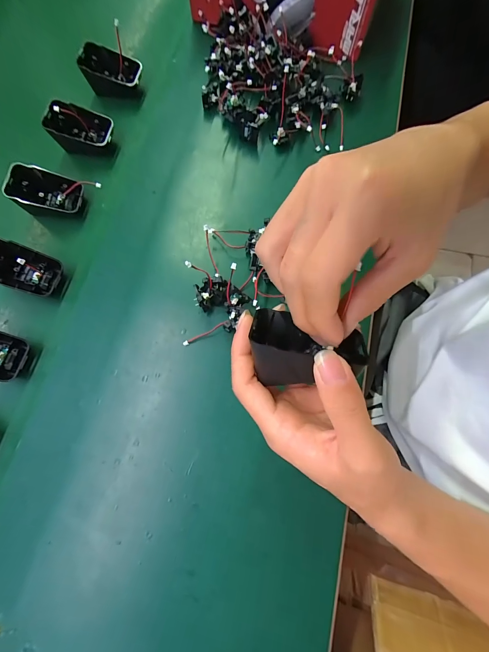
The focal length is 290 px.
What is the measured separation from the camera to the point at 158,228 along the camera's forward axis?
0.321m

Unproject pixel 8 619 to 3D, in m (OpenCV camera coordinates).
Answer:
(-0.187, 0.231, 0.232)

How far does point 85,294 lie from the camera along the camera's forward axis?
1.023 ft

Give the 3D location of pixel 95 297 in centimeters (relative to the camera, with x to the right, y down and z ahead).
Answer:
(-15.7, -3.0, 30.9)

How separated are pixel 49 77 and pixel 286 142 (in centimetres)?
85.1

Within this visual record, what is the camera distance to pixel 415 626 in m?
0.253

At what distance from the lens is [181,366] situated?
283mm

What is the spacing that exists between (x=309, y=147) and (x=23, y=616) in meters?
0.519

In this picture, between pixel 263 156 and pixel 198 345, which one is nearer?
pixel 198 345

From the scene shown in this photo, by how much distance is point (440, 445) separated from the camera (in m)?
0.301

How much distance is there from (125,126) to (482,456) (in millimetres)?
555

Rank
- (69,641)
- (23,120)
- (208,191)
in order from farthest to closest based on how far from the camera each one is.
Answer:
(23,120), (208,191), (69,641)

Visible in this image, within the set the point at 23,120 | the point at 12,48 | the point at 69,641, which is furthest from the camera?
the point at 23,120

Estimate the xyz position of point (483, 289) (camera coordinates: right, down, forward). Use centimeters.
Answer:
(26.7, -4.0, 32.9)

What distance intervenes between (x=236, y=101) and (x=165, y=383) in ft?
1.042

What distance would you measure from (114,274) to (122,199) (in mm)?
96

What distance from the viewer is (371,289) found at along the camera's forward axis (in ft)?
0.517

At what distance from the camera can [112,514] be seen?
0.821 ft

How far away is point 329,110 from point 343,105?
0.045m

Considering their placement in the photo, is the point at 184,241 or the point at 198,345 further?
the point at 184,241

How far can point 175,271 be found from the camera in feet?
1.019

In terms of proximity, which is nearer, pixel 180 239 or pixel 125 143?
pixel 180 239

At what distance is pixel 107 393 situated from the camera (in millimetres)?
277
